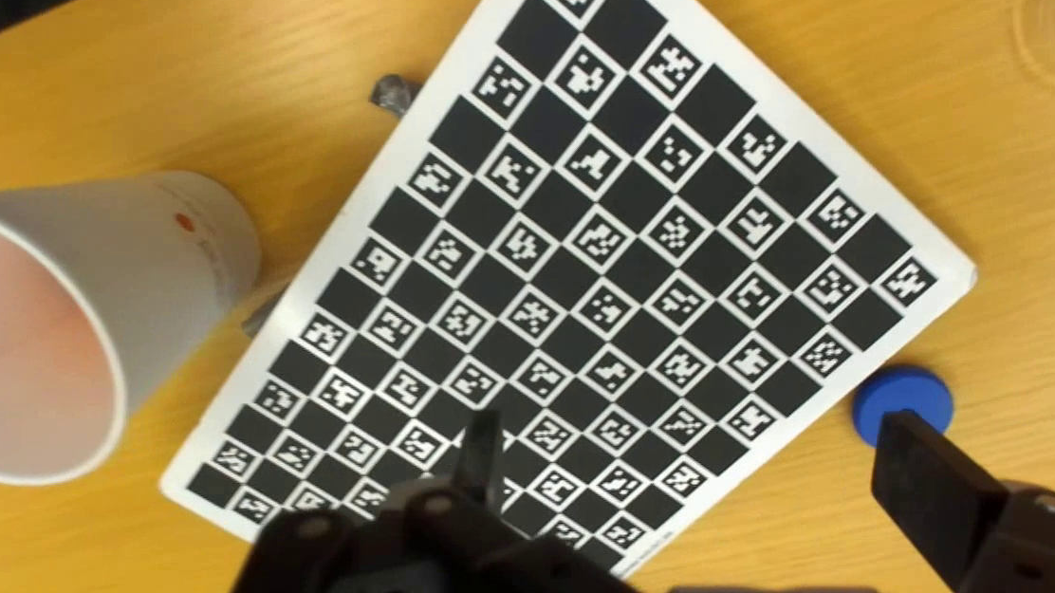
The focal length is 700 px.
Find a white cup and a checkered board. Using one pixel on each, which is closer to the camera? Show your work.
White cup: pixel (104, 267), depth: about 19.6 cm
Checkered board: pixel (622, 262), depth: about 26.0 cm
Depths: 19.6 < 26.0
Answer: white cup
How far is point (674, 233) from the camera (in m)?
0.254
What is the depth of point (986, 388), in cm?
28.1
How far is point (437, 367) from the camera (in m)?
0.284
